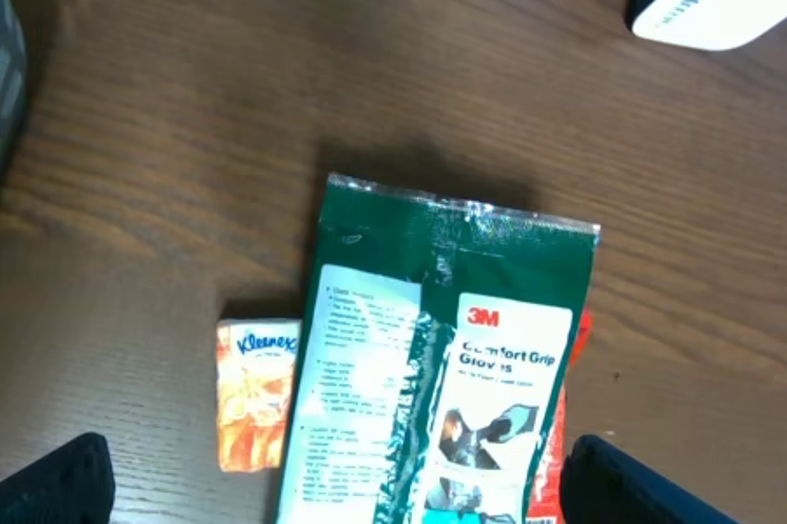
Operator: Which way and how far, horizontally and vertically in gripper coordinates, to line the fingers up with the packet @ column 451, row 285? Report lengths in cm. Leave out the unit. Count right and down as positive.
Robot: [5.9, 6.1]
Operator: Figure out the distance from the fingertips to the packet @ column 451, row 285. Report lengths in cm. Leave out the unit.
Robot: 19.8
